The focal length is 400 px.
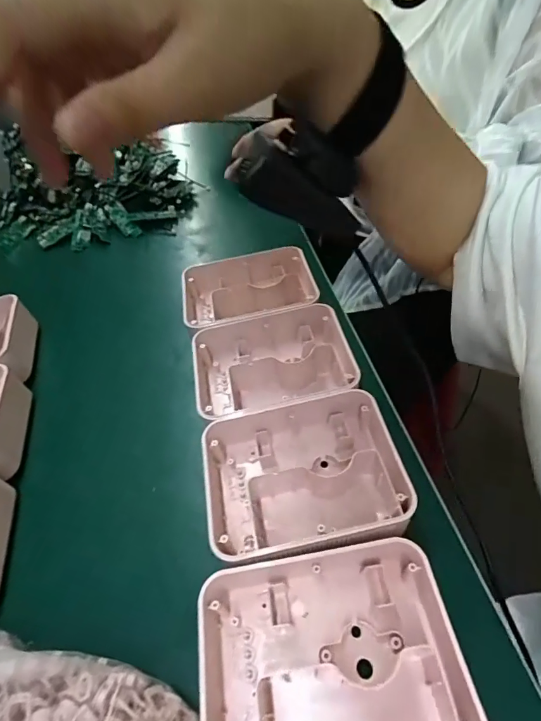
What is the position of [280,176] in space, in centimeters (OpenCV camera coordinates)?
(0.5, -9.0, 19.5)

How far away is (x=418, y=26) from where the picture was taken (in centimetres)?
49.1

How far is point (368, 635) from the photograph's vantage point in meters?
0.230

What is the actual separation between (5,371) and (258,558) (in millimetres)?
275

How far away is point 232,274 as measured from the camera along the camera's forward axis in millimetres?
425

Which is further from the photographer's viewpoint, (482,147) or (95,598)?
(482,147)

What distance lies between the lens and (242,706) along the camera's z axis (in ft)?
0.705

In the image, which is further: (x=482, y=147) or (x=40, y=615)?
(x=482, y=147)

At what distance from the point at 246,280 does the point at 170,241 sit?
0.171 metres

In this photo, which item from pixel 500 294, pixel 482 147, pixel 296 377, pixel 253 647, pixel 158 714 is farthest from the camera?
pixel 482 147

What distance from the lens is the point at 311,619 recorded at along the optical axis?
0.239 m

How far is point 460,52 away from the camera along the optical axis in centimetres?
42.2

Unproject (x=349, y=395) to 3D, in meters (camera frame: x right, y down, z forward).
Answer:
(0.059, 0.026, 0.297)

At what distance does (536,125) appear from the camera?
0.381 meters

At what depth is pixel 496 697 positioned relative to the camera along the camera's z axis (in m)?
0.218

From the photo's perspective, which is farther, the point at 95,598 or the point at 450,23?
the point at 450,23

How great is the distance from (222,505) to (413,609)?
0.135m

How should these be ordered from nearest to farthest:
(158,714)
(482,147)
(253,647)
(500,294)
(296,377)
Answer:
(158,714) < (253,647) < (500,294) < (296,377) < (482,147)

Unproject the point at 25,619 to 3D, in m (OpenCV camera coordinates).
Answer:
(-0.160, 0.169, 0.259)

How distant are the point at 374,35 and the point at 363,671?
0.319 m

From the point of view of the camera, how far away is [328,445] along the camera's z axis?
31.8 centimetres

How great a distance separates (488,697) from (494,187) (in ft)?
0.986

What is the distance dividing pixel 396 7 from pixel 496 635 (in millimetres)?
645
